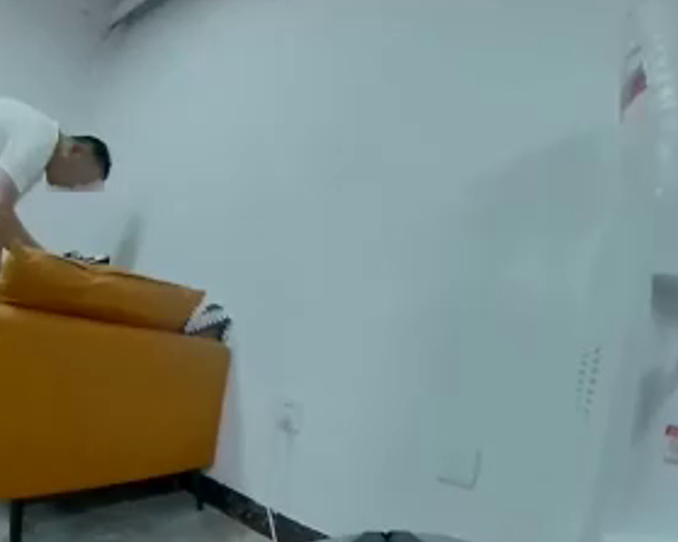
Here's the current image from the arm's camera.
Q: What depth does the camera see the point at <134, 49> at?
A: Looking through the camera, the point at <134, 49> is about 2.395 metres away.
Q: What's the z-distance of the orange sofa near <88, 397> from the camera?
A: The distance from the camera to the orange sofa near <88, 397> is 0.737 metres.
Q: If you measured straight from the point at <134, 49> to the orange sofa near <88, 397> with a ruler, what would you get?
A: As the crow flies, the point at <134, 49> to the orange sofa near <88, 397> is 2.644 metres.
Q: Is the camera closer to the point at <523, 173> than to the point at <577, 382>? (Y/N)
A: N
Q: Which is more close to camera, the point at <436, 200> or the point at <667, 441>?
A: Comparing the point at <436, 200> with the point at <667, 441>, the nearer to the camera is the point at <667, 441>.
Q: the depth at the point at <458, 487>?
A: The distance between the lens and the point at <458, 487> is 0.683 metres.
